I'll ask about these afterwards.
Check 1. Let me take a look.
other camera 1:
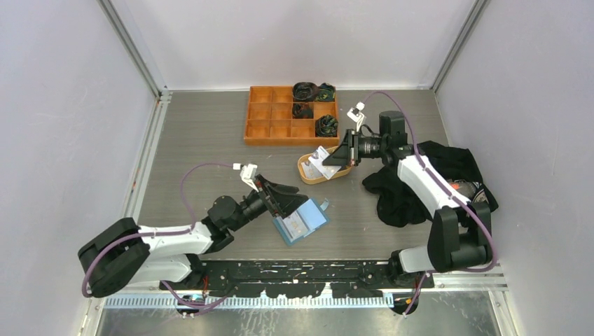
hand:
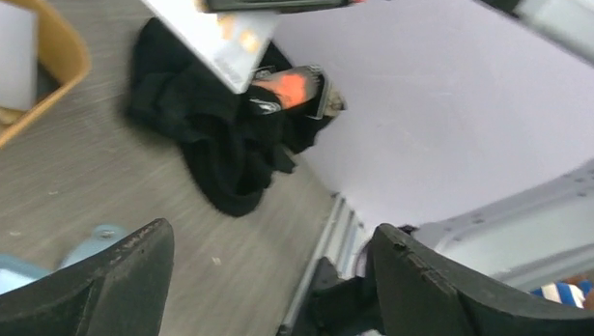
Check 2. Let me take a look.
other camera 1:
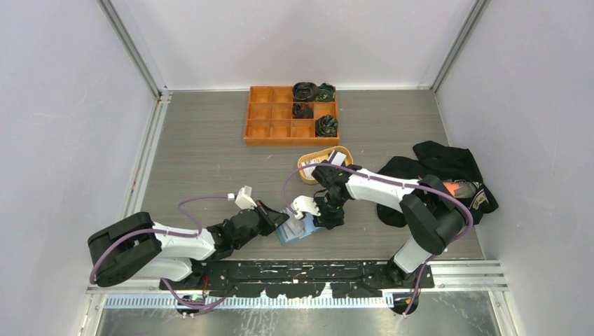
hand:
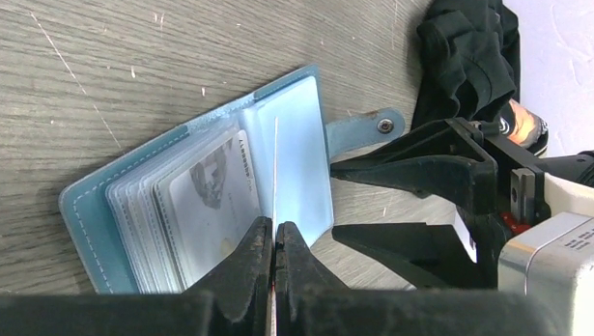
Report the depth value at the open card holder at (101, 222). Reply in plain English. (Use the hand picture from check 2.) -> I'd say 129 mm.
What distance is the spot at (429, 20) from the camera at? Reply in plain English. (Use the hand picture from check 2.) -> About 374 mm.
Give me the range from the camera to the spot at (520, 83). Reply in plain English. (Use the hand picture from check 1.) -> I'd estimate 645 mm.
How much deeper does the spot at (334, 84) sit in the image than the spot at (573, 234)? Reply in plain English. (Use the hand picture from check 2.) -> I'd say 144 mm.
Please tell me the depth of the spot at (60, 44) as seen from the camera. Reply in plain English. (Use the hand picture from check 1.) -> Roughly 331 mm from the viewpoint.
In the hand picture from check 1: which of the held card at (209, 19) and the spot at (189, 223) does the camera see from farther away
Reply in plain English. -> Probably the spot at (189, 223).
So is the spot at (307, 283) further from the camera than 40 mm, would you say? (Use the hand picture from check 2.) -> yes
